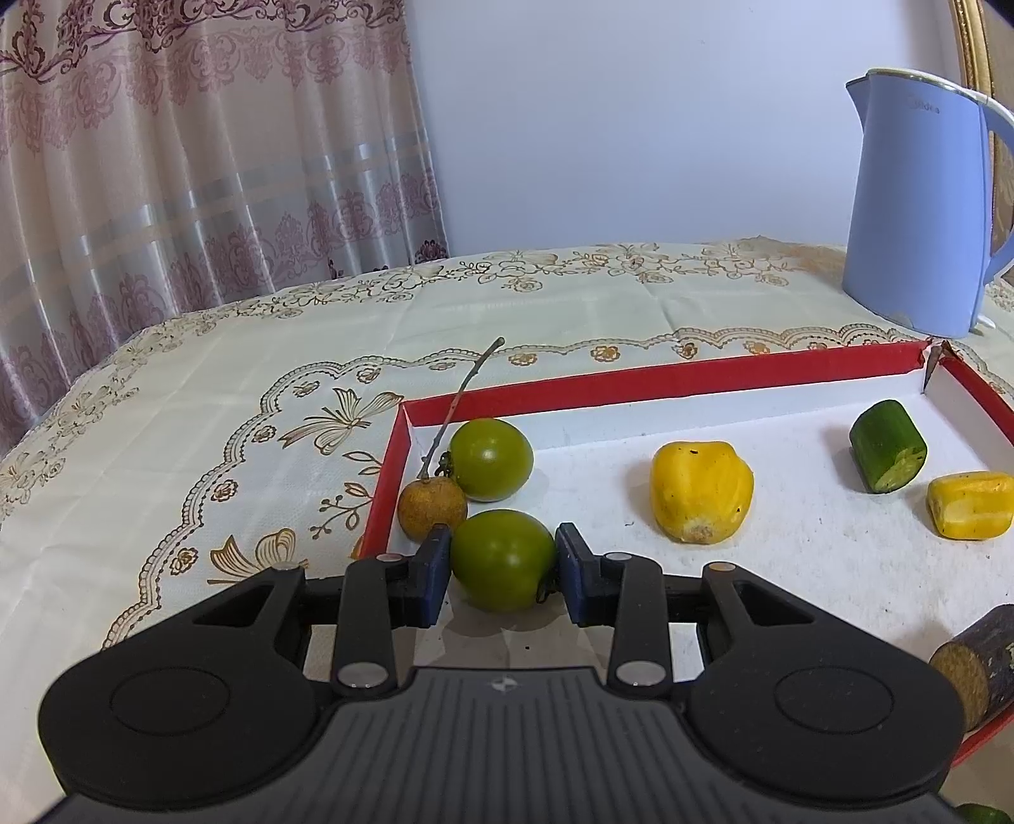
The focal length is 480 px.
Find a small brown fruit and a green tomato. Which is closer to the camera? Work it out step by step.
Small brown fruit: pixel (428, 502), depth ≈ 17.2 cm
Green tomato: pixel (501, 550), depth ≈ 12.7 cm
Depths: 12.7 < 17.2
Closer: green tomato
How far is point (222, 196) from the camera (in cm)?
70.2
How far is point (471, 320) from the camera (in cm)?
36.7
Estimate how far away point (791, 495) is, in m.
0.176
